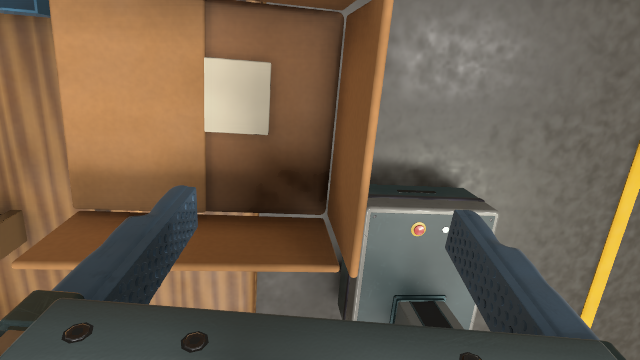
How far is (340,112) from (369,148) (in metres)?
0.092

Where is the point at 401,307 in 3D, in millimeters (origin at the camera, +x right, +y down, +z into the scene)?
(258, 403, 1170)

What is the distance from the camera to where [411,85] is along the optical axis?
127.1 cm

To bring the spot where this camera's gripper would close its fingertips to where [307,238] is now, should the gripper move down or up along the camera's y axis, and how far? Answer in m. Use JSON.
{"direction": "down", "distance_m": 0.031}

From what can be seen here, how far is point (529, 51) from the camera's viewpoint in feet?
4.219

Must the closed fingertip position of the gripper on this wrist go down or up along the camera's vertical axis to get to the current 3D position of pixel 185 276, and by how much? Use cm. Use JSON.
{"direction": "down", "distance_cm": 13.2}

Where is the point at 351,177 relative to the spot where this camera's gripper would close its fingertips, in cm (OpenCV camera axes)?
(2.0, -1.8, 9.2)

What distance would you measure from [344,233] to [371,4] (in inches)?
5.99

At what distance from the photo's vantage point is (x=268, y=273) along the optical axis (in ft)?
4.665

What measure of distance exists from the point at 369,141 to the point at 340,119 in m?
0.088

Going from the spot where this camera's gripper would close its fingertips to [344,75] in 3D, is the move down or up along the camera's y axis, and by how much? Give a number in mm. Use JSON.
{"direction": "up", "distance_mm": 100}

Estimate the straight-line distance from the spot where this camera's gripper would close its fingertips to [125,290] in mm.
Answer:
84

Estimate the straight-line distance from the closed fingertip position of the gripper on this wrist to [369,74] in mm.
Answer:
102

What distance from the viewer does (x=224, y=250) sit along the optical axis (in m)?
0.274

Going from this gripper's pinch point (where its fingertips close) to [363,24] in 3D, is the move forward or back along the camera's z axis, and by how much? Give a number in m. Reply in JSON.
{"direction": "forward", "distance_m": 0.077}

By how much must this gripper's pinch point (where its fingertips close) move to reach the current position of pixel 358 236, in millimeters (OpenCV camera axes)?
(23, 20, 75)

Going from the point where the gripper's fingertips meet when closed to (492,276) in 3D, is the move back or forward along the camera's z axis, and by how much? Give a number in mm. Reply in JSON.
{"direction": "back", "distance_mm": 42}

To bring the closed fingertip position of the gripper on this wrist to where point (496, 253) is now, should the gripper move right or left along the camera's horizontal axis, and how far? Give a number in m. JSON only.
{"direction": "right", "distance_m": 0.059}

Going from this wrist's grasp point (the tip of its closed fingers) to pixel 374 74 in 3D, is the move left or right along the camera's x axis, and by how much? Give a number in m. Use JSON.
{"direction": "right", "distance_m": 0.029}

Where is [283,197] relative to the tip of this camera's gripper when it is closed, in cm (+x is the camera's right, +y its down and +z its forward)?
(-3.5, -0.1, 17.7)
